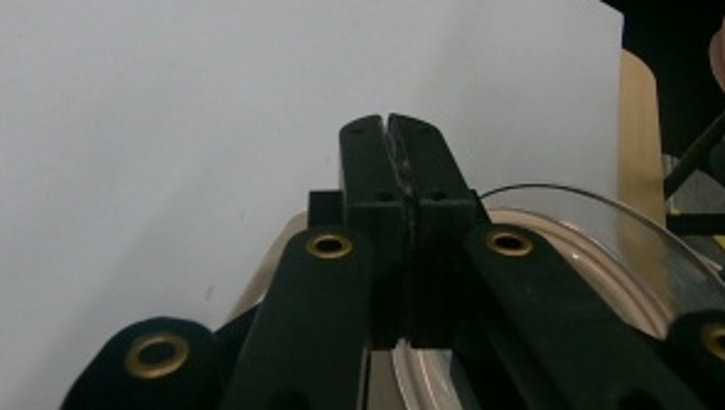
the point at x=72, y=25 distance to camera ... 237mm
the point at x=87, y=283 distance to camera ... 182mm
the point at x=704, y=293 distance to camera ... 136mm
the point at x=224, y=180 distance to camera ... 225mm
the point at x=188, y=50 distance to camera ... 256mm
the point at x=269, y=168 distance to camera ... 237mm
